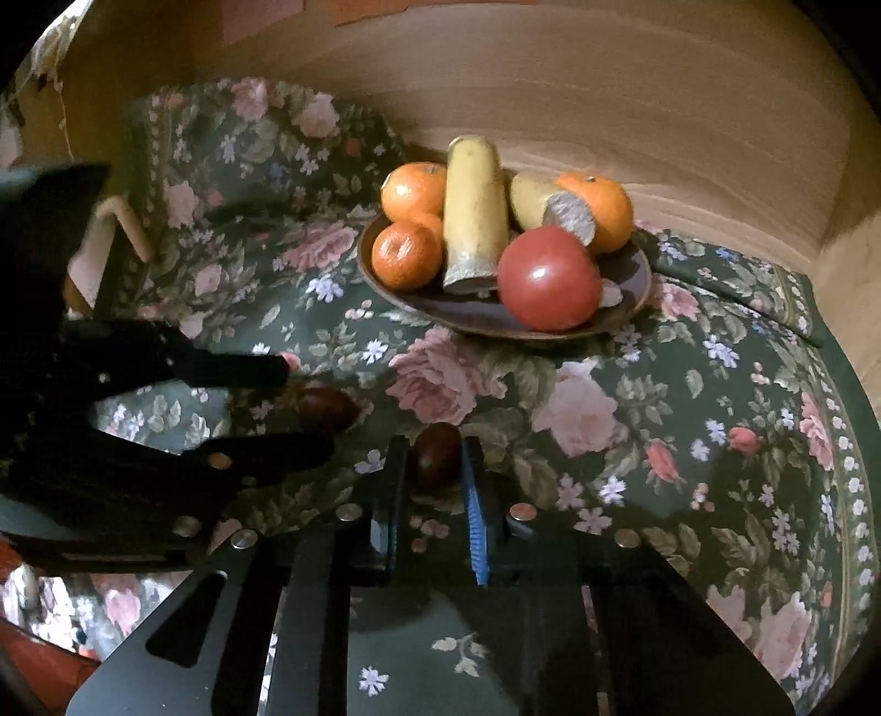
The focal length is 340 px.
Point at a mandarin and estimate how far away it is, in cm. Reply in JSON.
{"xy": [408, 254], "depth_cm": 16.2}
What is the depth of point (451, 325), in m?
0.158
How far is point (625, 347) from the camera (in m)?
0.164
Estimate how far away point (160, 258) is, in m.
0.279
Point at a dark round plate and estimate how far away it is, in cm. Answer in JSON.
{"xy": [469, 314], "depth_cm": 16.9}
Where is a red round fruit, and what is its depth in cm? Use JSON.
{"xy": [549, 279], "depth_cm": 12.8}
